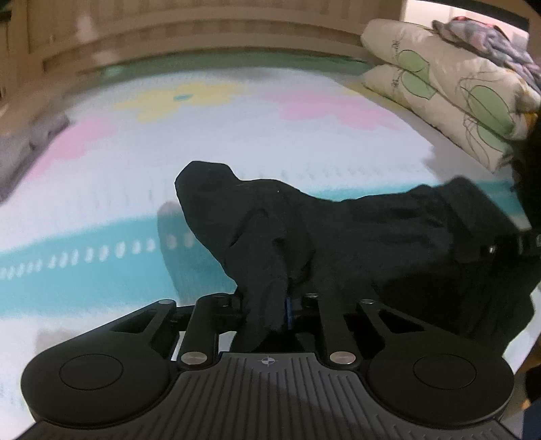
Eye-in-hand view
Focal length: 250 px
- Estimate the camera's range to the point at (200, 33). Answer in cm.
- around 87.0 cm
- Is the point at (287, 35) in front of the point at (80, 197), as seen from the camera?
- no
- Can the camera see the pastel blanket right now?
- yes
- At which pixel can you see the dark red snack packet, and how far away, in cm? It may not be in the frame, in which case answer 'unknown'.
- unknown
